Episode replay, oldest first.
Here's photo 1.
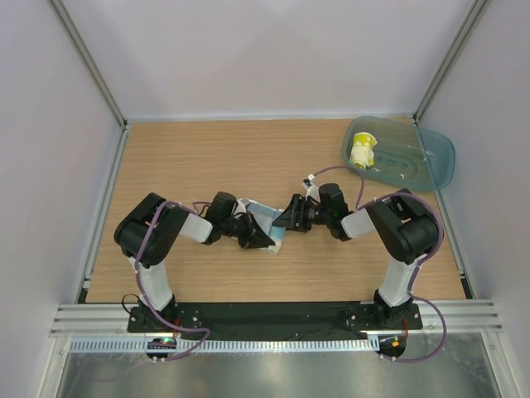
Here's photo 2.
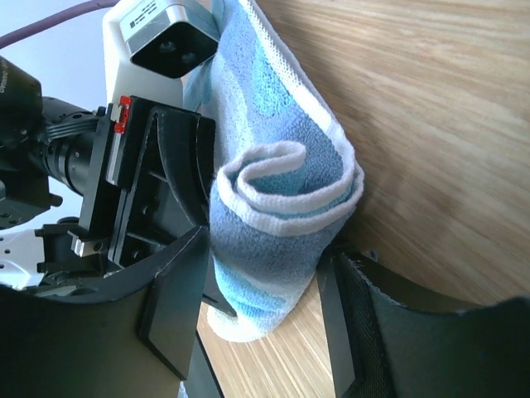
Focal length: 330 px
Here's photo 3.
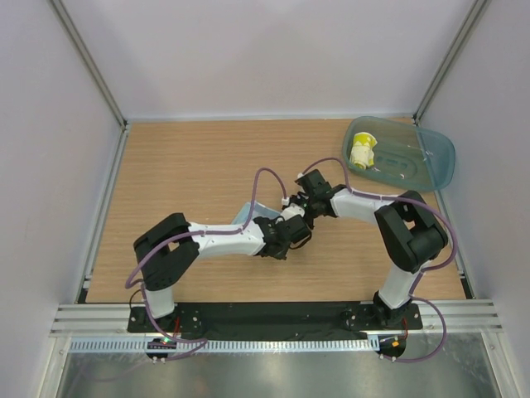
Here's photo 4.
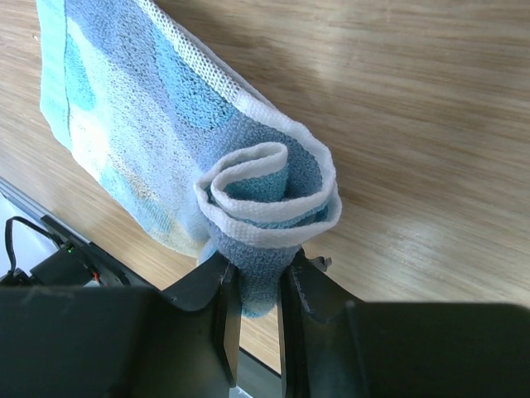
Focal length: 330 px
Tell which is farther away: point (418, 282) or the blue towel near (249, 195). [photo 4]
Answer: point (418, 282)
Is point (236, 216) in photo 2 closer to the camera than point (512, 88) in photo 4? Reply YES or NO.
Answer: NO
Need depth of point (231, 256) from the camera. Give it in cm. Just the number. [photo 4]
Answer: 10.4
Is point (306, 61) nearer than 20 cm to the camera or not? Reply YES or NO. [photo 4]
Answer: YES
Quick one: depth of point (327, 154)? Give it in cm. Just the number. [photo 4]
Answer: 10.4
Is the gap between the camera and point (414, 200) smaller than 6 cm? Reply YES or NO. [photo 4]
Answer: NO
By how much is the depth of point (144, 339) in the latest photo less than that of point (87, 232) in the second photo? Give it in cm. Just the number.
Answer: 15.5
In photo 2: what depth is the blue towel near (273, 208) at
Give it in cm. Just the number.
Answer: 11.1
